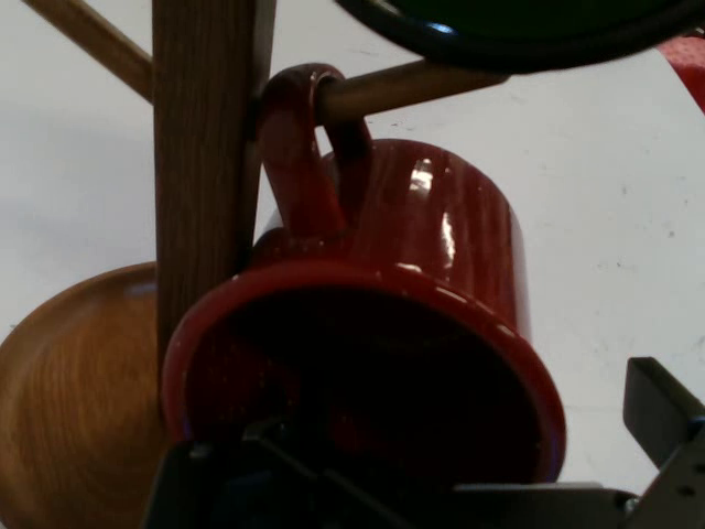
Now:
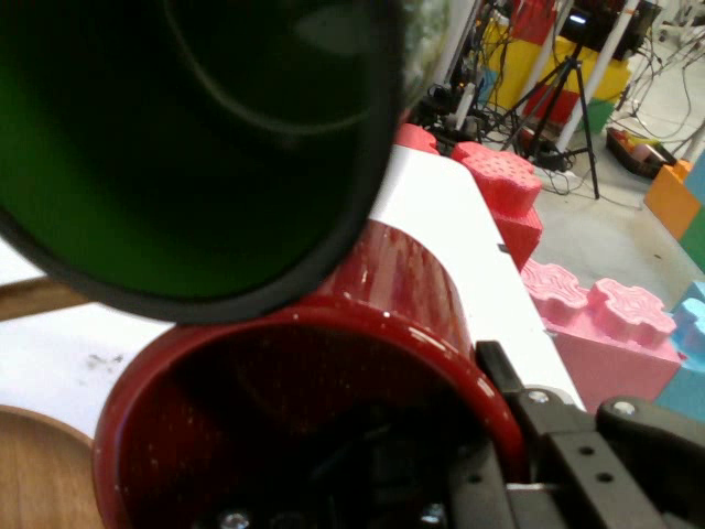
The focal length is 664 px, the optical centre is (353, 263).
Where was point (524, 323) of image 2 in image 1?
out of view
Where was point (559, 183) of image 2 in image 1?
out of view
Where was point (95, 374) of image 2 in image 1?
hidden
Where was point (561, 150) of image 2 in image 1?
out of view
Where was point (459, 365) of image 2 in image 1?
moved
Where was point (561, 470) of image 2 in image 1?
on the gripper
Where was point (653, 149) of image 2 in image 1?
out of view
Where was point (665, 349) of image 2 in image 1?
out of view
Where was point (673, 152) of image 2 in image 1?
out of view
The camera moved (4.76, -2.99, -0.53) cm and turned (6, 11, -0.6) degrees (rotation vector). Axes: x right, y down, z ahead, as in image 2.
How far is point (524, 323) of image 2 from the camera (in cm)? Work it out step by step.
Match in image 1: out of view, so can't triangulate
Estimated depth ≈ 51.7 cm
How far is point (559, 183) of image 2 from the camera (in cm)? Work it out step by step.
Match in image 1: out of view, so can't triangulate
Estimated depth ≈ 254.9 cm
